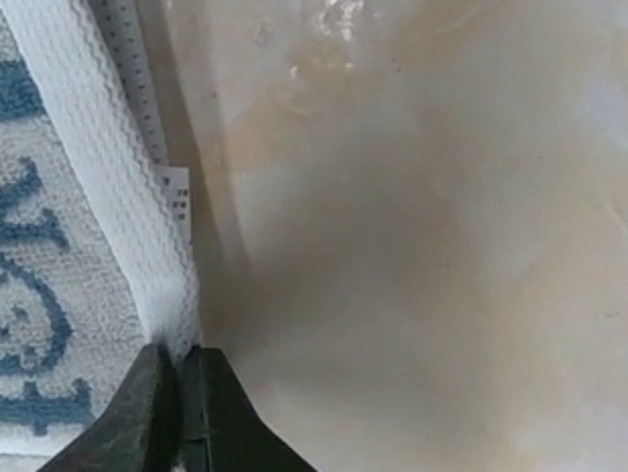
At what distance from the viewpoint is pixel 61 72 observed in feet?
0.425

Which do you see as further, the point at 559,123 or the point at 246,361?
the point at 246,361

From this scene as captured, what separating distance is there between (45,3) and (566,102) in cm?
7.4

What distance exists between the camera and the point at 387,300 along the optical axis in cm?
14.0

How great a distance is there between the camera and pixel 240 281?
145mm

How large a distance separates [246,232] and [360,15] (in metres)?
0.039

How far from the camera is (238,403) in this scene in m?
0.113

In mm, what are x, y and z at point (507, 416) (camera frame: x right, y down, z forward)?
(30, 28, 143)

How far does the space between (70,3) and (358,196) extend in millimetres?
51

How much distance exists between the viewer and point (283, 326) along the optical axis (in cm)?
14.6

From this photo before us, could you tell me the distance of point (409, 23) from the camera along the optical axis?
123mm

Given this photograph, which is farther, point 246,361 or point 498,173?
point 246,361

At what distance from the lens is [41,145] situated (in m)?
0.137

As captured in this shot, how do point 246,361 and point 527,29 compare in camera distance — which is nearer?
point 527,29

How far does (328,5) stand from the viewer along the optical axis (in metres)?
0.124

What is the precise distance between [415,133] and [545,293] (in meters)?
0.031

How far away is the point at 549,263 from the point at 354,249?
0.094 feet

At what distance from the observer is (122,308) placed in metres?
0.147

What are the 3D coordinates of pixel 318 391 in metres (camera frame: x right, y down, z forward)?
(0.000, 0.026, 0.150)

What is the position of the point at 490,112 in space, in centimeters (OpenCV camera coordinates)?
(2.4, -1.7, 12.5)
